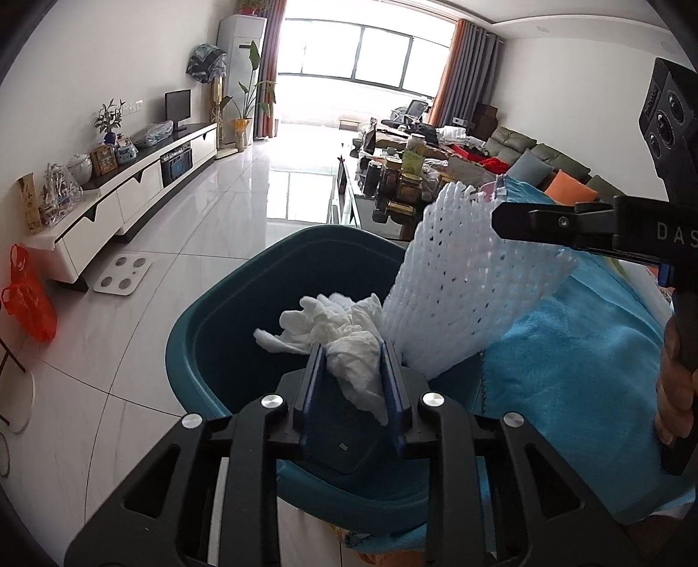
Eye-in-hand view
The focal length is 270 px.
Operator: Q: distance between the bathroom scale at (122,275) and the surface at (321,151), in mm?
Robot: 2537 millimeters.
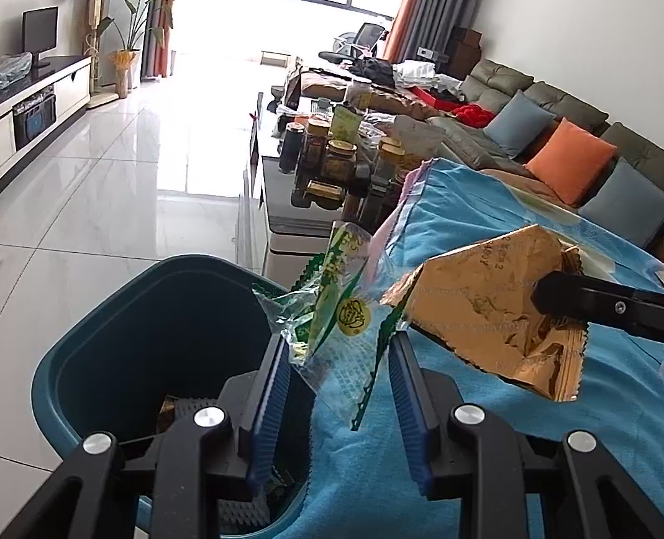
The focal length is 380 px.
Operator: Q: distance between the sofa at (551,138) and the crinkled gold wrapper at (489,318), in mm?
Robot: 2060 millimeters.
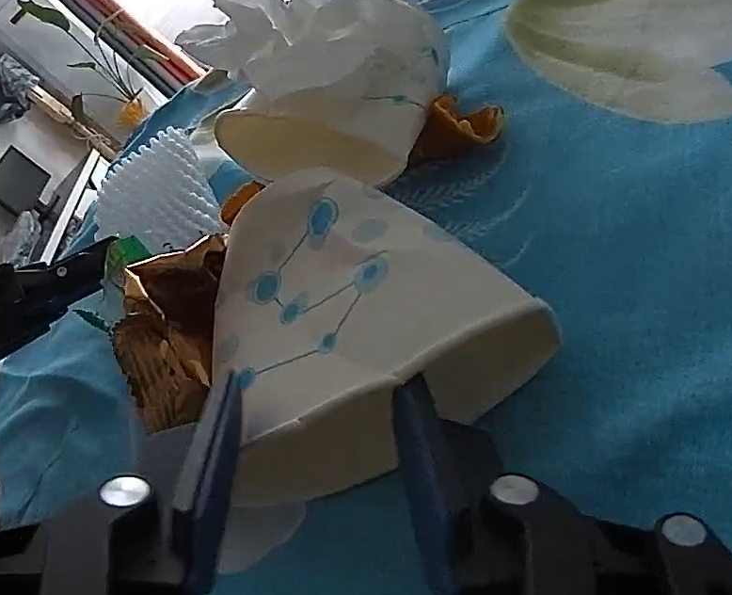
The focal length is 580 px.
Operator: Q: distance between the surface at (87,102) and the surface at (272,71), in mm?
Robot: 3411 millimeters.
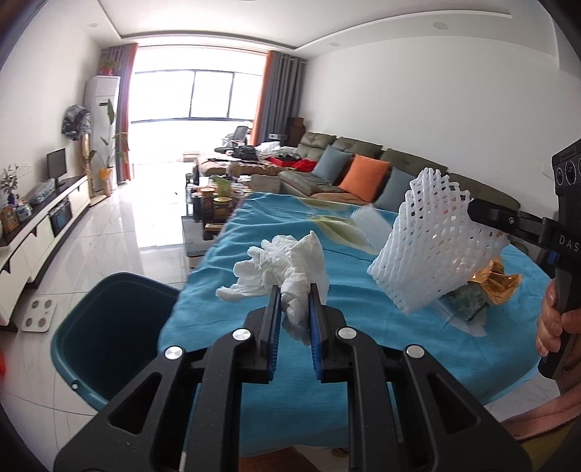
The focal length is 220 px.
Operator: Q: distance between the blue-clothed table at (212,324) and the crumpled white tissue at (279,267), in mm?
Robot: 89 millimeters.
